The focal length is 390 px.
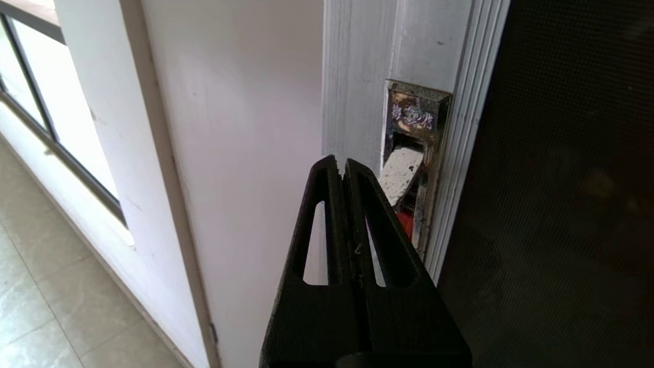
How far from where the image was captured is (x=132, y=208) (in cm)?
116.5

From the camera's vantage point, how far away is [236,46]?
1.745ft

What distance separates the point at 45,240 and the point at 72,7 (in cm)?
179.5

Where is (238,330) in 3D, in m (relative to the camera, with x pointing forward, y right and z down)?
(1.036, -0.240, 0.394)

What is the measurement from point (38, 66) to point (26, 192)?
50.99 inches

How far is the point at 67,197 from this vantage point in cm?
197.1

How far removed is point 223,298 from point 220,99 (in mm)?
600

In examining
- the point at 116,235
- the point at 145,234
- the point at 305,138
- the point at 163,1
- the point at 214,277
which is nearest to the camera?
the point at 305,138

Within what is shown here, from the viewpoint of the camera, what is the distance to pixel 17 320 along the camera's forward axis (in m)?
1.70

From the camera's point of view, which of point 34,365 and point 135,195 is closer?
point 135,195

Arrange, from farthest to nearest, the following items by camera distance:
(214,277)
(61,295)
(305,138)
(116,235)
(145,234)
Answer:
(61,295) → (116,235) → (145,234) → (214,277) → (305,138)

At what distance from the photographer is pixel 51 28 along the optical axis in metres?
1.17

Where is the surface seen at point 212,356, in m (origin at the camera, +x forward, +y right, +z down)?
(1.280, -0.382, 0.577)

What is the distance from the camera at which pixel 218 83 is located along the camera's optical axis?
60.5 centimetres

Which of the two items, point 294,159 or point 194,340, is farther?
point 194,340

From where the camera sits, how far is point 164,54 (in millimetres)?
691

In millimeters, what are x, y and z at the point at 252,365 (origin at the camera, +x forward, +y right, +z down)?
(1088, -211, 513)

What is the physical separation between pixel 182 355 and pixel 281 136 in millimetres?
1327

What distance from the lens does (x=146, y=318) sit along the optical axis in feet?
5.59

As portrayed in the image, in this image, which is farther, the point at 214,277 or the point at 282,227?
the point at 214,277

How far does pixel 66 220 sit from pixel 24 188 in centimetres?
56.5

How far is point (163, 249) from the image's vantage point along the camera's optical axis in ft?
3.59

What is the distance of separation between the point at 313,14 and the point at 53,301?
2031mm
